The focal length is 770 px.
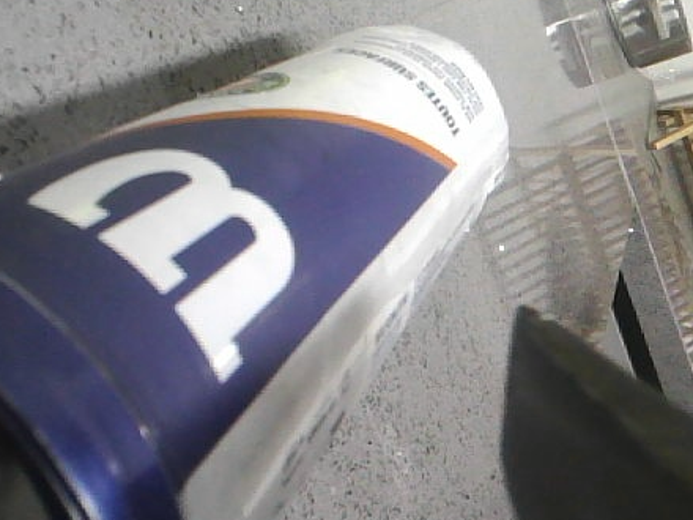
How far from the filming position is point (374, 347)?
0.14 m

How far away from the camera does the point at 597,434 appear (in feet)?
0.28

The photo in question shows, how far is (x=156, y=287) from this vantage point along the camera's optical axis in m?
0.09

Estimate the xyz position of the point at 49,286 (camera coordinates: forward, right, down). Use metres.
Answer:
(0.085, -0.033, 0.003)

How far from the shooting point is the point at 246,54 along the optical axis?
257 mm

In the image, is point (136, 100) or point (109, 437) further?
point (136, 100)

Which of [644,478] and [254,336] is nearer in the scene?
[644,478]

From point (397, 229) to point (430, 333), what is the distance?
0.19 meters

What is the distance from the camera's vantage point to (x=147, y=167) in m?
0.11

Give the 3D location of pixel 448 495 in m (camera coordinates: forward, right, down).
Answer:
(0.315, 0.040, 0.092)

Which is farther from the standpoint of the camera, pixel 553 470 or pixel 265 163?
pixel 265 163

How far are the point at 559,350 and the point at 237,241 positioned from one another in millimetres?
45

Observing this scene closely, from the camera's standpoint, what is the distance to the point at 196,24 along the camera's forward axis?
23.6 centimetres

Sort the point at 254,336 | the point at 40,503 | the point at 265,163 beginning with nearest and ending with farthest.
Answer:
the point at 40,503
the point at 254,336
the point at 265,163

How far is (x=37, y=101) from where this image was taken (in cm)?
17.6

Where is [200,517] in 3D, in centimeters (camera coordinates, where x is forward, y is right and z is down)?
(9.0, -1.7, 2.9)

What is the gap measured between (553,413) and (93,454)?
2.05 inches

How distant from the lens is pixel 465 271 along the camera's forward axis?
0.39m

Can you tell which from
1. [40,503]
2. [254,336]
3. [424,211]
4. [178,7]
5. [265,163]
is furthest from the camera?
[178,7]

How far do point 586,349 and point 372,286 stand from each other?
1.79 inches

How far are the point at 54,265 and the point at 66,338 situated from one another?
0.01m

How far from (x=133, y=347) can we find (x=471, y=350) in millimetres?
296

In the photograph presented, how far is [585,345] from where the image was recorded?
0.323ft
